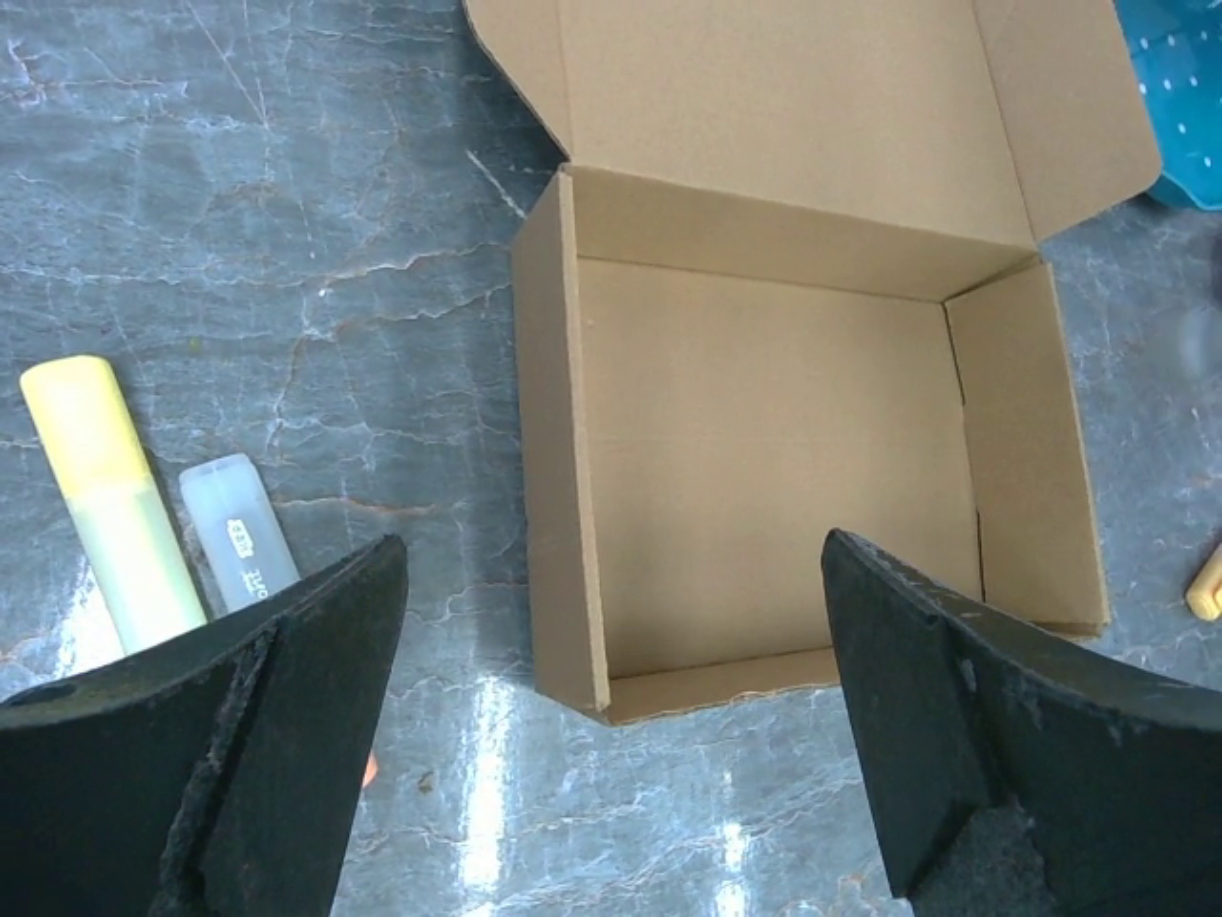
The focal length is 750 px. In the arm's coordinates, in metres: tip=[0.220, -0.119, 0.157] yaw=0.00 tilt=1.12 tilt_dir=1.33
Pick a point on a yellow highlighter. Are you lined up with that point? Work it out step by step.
Yellow highlighter: at (73, 396)
Spot straight below the gripper: (442, 579)
Gap right in the picture ≈ -0.118 m
Gap up in the picture ≈ 0.053 m
Picture right, in the arm's axes = (cos(yaw), sin(yaw)) = (cos(0.00), sin(0.00)) = (1.000, 0.000)
Picture up, in the arm's axes = (-sin(yaw), cos(yaw)) = (0.000, 1.000)
Move = gap right · picture right + gap up · picture up = -0.118 · (1.000, 0.000) + 0.053 · (0.000, 1.000) = (-0.118, 0.053) m
Target = tip + move = (0.220, -0.119) + (-0.118, 0.053) = (0.102, -0.066) m
Length of the move = √((-0.118)² + 0.053²) = 0.129 m
Lined up (within 0.02 m)? 0.129 ≥ 0.02, so no
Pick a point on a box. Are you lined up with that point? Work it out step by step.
Box: at (787, 319)
Spot straight below the gripper: (442, 579)
Gap right in the picture ≈ 0.163 m
Gap up in the picture ≈ 0.128 m
Picture right, in the arm's axes = (cos(yaw), sin(yaw)) = (cos(0.00), sin(0.00)) = (1.000, 0.000)
Picture up, in the arm's axes = (-sin(yaw), cos(yaw)) = (0.000, 1.000)
Move = gap right · picture right + gap up · picture up = 0.163 · (1.000, 0.000) + 0.128 · (0.000, 1.000) = (0.163, 0.128) m
Target = tip + move = (0.220, -0.119) + (0.163, 0.128) = (0.383, 0.009) m
Length of the move = √(0.163² + 0.128²) = 0.207 m
Lined up (within 0.02 m)? 0.207 ≥ 0.02, so no
